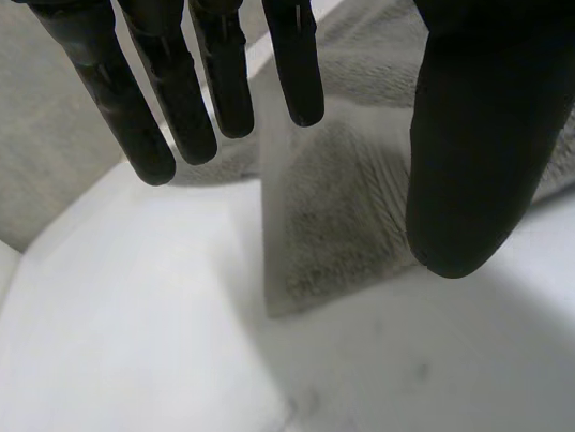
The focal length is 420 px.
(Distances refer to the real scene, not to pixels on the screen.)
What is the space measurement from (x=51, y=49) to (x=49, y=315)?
0.377m

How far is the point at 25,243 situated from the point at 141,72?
0.315m

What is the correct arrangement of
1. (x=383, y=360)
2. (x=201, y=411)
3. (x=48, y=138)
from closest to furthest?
1. (x=383, y=360)
2. (x=201, y=411)
3. (x=48, y=138)

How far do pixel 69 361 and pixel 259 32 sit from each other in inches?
21.33

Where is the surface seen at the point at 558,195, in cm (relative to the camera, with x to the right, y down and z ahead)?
(9.6, -0.7, 14.7)

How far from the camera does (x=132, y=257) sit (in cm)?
35.2

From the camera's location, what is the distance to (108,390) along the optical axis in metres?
0.239

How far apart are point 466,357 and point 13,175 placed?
663 millimetres

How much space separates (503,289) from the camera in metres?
0.136

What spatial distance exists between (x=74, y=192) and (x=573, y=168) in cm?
65.3

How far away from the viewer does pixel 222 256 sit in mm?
256

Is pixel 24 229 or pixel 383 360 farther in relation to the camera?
pixel 24 229

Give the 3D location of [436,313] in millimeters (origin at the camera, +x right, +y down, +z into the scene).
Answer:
(51, 34, 144)

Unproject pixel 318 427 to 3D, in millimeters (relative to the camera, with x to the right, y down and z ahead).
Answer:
(11, 72, 141)

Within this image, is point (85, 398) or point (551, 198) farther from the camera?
point (85, 398)

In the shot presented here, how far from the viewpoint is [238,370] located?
183 millimetres

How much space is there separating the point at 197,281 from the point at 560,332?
0.630ft

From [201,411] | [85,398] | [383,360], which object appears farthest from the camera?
[85,398]

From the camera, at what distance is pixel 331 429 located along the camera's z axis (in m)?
0.138

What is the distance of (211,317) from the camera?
0.732 ft

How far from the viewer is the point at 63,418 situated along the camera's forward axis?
24.9 cm

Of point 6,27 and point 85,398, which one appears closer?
point 85,398

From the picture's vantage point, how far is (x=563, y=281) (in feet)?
0.416
